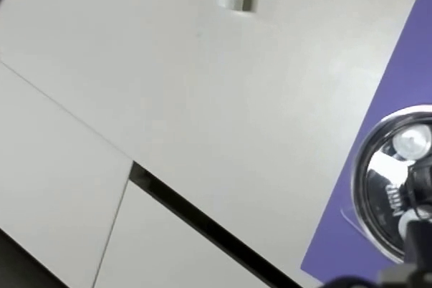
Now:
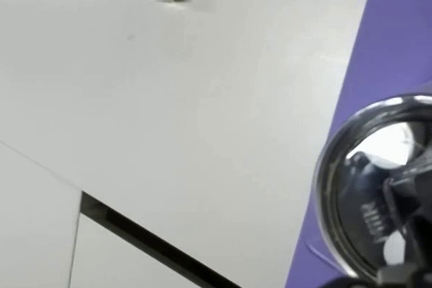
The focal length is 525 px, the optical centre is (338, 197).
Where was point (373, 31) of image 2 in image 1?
[405, 54]
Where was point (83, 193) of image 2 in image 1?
[134, 163]
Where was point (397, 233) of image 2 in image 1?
[411, 212]
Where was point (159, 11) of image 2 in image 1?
[228, 17]
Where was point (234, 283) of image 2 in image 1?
[257, 255]
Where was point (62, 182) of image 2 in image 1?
[115, 150]
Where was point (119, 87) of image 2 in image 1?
[182, 75]
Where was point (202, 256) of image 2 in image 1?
[232, 228]
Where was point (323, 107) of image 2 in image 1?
[355, 111]
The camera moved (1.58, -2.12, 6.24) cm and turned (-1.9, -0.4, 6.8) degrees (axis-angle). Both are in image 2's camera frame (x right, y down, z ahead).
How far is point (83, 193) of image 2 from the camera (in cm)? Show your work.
Match in image 1: (134, 163)
Lens distortion: small
With the camera's turn undone = (134, 163) rotated by (1.9, 0.4, -6.8) degrees = (134, 170)
Shift in x = 134 - 83 = 51 px
Pixels from centre = 134 - 338 = -204 px
Depth = (focal length × move right - pixels from centre × move ahead) / shift = (525 × 1.58 - (-204) × 6.24) / 51 = (829.5 - (-1272.96)) / 51 = 2102.46 / 51 = 41.2 cm
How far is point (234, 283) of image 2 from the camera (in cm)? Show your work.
Match in image 1: (257, 255)
Lens distortion: small
With the camera's turn undone = (257, 255) rotated by (1.9, 0.4, -6.8) degrees = (267, 246)
Shift in y = 246 - 283 = -37 px
Pixels from centre = 246 - 197 = 49 px
Depth = (focal length × move down - pixels from centre × move ahead) / shift = (525 × (-2.12) - 49 × 6.24) / (-37) = (-1113 - 305.76) / (-37) = -1418.76 / (-37) = 38.3 cm
